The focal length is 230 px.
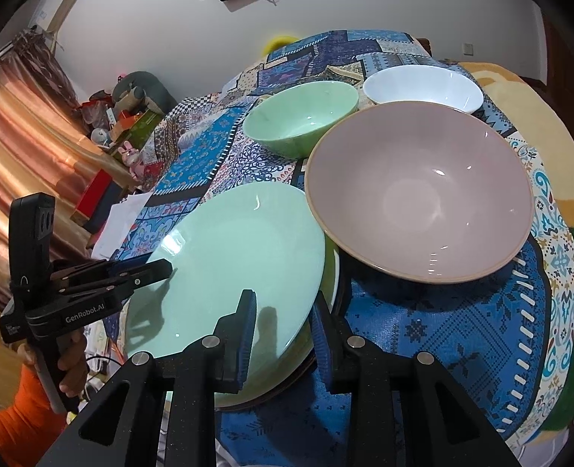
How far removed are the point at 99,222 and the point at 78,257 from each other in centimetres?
66.9

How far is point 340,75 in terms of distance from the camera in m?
0.394

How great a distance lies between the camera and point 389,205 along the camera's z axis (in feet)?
0.534

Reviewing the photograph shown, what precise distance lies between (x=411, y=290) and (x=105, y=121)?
6.885 feet

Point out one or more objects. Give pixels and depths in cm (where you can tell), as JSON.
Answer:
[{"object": "green bowl", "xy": [299, 116], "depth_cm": 29.1}, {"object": "pink bowl", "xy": [416, 203], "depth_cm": 15.5}, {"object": "orange sleeve", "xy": [17, 425]}, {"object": "cream-rimmed plate", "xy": [335, 271], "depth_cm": 12.8}, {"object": "white spotted bowl", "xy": [422, 88], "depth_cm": 21.7}, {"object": "pale green plate", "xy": [224, 263], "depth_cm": 17.7}]

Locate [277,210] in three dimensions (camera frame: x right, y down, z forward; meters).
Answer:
(-0.007, -0.017, 0.173)

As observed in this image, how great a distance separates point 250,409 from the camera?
0.114 m

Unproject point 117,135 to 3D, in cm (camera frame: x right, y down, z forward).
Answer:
(-111.3, -66.3, 114.0)

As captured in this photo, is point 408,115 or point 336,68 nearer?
point 408,115

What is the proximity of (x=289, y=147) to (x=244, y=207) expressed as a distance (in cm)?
7.9

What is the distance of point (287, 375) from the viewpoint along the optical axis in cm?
10.5

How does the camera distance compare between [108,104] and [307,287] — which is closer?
[307,287]

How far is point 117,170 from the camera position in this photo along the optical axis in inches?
53.10

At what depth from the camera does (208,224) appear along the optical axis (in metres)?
0.205

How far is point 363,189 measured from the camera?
0.167 m

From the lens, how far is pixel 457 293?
0.103 meters

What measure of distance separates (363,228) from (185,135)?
62.3 centimetres

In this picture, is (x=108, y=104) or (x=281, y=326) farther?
(x=108, y=104)
